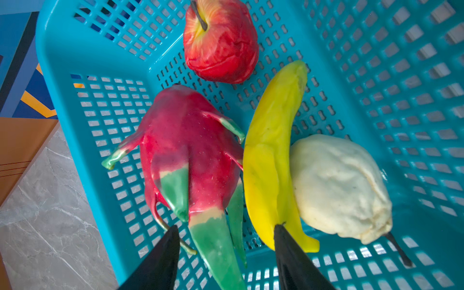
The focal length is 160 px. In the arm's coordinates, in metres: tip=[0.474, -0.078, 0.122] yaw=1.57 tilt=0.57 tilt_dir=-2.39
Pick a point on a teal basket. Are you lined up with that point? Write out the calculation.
Teal basket: at (100, 130)
Where the gripper would land: (260, 181)
Offset right in the image ≈ -0.152 m
Offset up in the image ≈ 0.056 m
Image right, in the arm's axes = (cos(yaw), sin(yaw)) = (cos(1.57), sin(1.57)) = (0.001, 1.000)
Image up, in the arm's axes = (-sin(yaw), cos(yaw)) = (-1.000, 0.001)
Move = offset right × image right + offset up × image up = -0.152 × (0.001, 1.000) + 0.056 × (-1.000, 0.001) = (-0.056, -0.152) m
Target = tip + move = (0.474, -0.078) + (-0.056, -0.152) = (0.418, -0.230) m
Length of the move = √((-0.056)² + (-0.152)²) = 0.162 m
Lined up (within 0.02 m)? 0.162 ≥ 0.02, so no
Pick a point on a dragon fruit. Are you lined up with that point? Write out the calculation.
Dragon fruit: at (191, 150)
Where the gripper would land: (260, 181)
Offset right in the image ≈ -0.033 m
Offset up in the image ≈ 0.042 m
Image right, in the arm's axes = (cos(yaw), sin(yaw)) = (cos(1.57), sin(1.57)) = (0.001, 1.000)
Image up, in the arm's axes = (-sin(yaw), cos(yaw)) = (-1.000, 0.001)
Move = offset right × image right + offset up × image up = -0.033 × (0.001, 1.000) + 0.042 × (-1.000, 0.001) = (-0.042, -0.033) m
Target = tip + move = (0.474, -0.078) + (-0.042, -0.033) = (0.432, -0.111) m
Length of the move = √((-0.042)² + (-0.033)²) = 0.053 m
Lined up (within 0.02 m)? 0.053 ≥ 0.02, so no
